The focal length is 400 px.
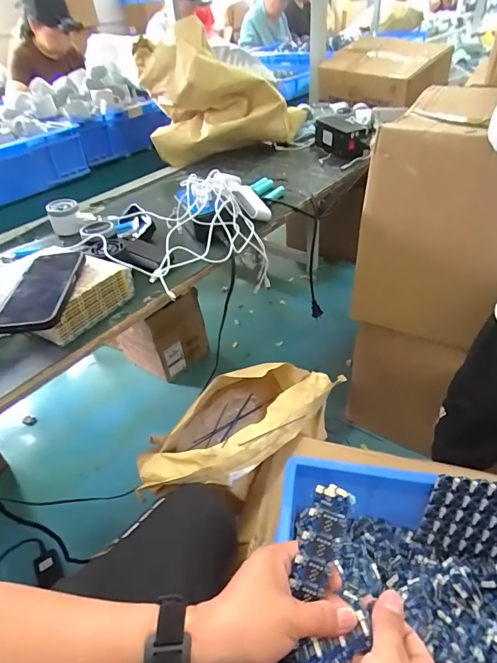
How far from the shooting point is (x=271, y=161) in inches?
40.18

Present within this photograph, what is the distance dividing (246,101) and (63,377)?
1.125m

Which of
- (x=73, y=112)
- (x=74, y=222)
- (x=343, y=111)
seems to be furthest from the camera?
(x=343, y=111)

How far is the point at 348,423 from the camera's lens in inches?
51.87

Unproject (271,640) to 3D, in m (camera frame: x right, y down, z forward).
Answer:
(0.018, 0.247, 0.317)

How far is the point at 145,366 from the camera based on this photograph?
1480 millimetres

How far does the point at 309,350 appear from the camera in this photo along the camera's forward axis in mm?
1503

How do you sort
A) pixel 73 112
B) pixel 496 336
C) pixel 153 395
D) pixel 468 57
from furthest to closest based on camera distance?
pixel 468 57
pixel 153 395
pixel 73 112
pixel 496 336

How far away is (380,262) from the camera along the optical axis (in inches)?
36.77

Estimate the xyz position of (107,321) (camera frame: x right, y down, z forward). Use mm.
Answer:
(-198, -13, 558)

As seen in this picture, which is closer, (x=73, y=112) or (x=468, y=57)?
(x=73, y=112)

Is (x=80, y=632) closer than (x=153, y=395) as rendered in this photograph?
Yes

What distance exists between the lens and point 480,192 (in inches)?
28.66

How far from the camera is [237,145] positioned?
1.081m

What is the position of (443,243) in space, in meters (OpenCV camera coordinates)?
(0.414, -0.188, 0.843)

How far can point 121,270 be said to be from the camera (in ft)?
1.871

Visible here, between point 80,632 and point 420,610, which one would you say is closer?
point 80,632

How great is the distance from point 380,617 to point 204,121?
105.3 cm

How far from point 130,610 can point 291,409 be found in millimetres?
465

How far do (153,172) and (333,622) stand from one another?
0.993m

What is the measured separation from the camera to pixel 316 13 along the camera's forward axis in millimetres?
1402

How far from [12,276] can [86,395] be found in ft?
2.902

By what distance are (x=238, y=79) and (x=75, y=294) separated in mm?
656
